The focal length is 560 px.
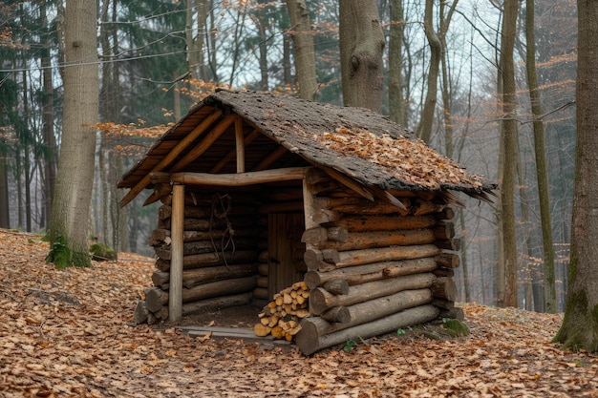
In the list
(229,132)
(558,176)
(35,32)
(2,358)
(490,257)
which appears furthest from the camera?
(490,257)

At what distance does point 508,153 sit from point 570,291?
771 cm

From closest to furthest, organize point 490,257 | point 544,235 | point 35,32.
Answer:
1. point 544,235
2. point 35,32
3. point 490,257

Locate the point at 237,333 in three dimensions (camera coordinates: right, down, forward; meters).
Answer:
(-0.91, 2.00, 8.38)

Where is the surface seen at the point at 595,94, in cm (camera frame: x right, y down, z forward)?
(360, -126, 685)

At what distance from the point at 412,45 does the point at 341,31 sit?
1217cm

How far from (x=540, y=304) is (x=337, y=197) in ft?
71.9

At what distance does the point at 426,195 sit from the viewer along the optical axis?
8.97 metres

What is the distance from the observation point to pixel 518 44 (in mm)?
21891

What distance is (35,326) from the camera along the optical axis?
7875mm

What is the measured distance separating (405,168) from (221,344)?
3.68 meters

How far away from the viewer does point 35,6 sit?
67.5 feet

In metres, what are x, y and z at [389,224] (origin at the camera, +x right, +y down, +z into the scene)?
(1.41, 0.40, 8.82)

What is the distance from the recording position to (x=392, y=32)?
1680 centimetres

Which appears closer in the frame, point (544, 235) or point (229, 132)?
point (229, 132)

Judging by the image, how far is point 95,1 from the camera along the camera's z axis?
40.2 ft

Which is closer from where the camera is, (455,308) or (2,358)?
(2,358)

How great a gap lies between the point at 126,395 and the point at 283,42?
2070 cm

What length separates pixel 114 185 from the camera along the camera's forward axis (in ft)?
67.8

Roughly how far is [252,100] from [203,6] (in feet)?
40.9

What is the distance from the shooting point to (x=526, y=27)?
14328 mm

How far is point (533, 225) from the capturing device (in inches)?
1026

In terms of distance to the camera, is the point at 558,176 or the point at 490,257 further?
the point at 490,257
